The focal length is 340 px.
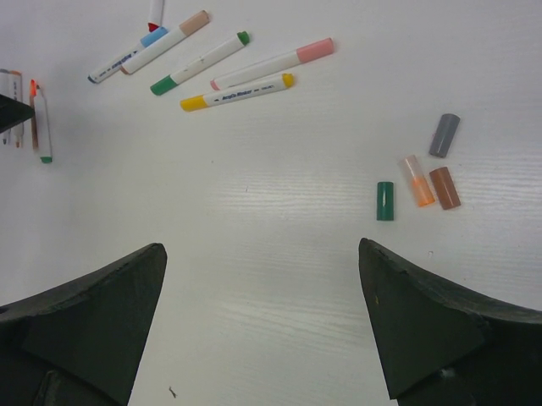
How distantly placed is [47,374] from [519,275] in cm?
26.4

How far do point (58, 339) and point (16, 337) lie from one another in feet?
0.044

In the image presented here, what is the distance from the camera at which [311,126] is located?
0.953 feet

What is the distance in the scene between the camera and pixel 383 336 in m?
0.117

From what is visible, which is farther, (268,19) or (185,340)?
(185,340)

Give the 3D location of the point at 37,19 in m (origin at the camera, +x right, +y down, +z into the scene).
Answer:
(-0.331, -0.263, 0.466)

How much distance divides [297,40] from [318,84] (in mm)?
48

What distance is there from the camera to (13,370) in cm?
6.3

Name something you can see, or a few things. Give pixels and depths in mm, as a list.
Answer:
- green cap (385,201): 255 mm
- pale orange cap (417,180): 244 mm
- brown cap (445,188): 237 mm
- grey cap (444,135): 239 mm
- pink-ended pen (271,63): 301 mm
- yellow-ended pen (237,92): 315 mm

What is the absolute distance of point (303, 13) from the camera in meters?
0.297

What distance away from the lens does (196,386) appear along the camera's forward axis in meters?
0.331

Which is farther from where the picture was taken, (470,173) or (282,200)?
(282,200)

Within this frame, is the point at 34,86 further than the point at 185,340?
Yes

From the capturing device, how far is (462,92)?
0.793 ft

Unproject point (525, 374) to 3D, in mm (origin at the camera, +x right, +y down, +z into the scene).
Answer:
(43, 28, 56)

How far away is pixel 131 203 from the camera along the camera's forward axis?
0.378 m

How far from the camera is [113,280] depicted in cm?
10.1

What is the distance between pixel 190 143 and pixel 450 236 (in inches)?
9.99
